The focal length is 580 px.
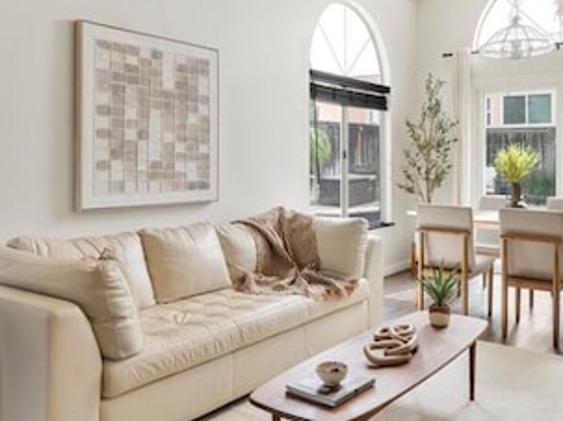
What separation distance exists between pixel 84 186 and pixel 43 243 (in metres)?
0.44

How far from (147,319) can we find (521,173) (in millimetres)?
3111

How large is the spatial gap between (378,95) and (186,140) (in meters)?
2.65

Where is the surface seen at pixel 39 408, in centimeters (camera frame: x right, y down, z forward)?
(-84, 69, 218)

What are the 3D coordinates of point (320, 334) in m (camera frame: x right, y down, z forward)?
(0.24, 0.72, 3.47)

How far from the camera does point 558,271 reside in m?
3.63

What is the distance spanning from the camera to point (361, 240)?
12.8 feet

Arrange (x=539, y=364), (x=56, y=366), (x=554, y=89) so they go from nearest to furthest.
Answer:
(x=56, y=366) → (x=539, y=364) → (x=554, y=89)

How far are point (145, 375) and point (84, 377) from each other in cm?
27

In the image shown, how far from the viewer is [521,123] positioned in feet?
19.1

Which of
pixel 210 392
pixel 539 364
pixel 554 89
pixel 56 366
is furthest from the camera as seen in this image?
pixel 554 89

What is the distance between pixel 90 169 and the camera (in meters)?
3.30

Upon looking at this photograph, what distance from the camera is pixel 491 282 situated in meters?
4.26

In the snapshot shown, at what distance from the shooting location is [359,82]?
5.56m

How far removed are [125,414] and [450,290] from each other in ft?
5.16

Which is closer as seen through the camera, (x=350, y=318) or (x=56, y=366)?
(x=56, y=366)

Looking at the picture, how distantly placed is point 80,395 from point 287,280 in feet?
5.50

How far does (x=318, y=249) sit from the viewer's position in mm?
4026

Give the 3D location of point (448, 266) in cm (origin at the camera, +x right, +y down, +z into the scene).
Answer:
(124, 40, 424)

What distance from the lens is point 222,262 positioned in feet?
11.8

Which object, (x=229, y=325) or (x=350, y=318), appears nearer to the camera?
(x=229, y=325)

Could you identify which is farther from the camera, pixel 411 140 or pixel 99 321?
pixel 411 140

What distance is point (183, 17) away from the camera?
378 cm
